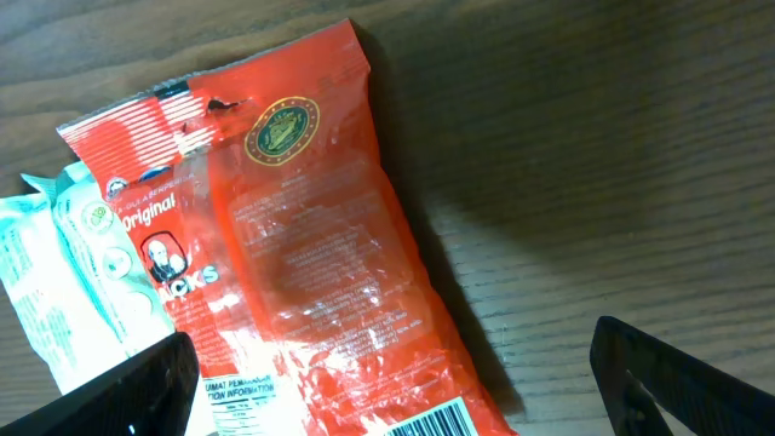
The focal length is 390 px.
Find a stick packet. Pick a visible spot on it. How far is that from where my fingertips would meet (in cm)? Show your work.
Where the fingertips would meet: at (383, 360), depth ≈ 9.5 cm
Stick packet: at (230, 158), depth ≈ 13.1 cm
Forward = object depth - fingertip depth = 13.1 - 9.5 = 3.6 cm
Right of the fingertips ≈ -5.1 cm
Down from the fingertips ≈ -5.4 cm
Total distance = √(forward² + right² + down²) = √(3.6² + (-5.1)² + (-5.4)²) = 8.3 cm
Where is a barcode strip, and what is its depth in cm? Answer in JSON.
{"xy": [451, 413], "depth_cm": 12.3}
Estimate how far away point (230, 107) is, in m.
0.136
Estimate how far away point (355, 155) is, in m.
0.128
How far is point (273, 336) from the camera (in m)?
0.127
